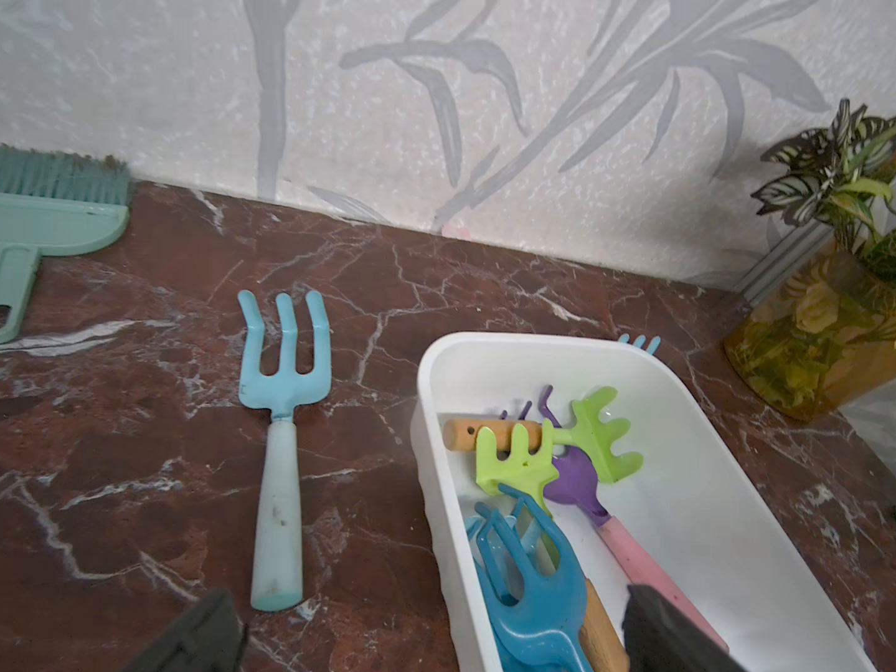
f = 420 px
Q: Tell me whether the wooden handle at [462, 429] is left or right of the end effector.
A: right
Q: How much does the wrist need to advance for the fingertips to be even with the wooden handle at [462, 429]?
A: 19cm
